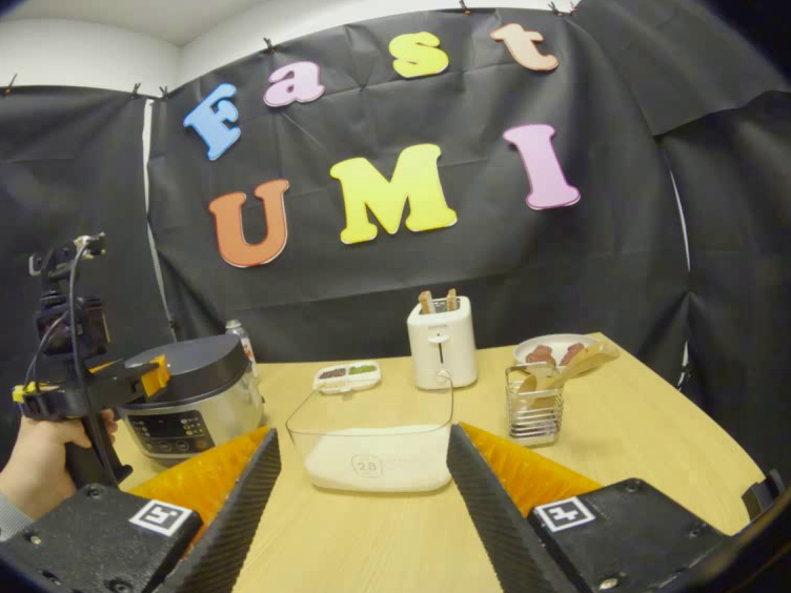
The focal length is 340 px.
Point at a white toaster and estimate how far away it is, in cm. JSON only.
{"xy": [443, 328], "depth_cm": 62.1}
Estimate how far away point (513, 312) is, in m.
0.91
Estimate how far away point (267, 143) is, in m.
1.05
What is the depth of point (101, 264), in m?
1.10
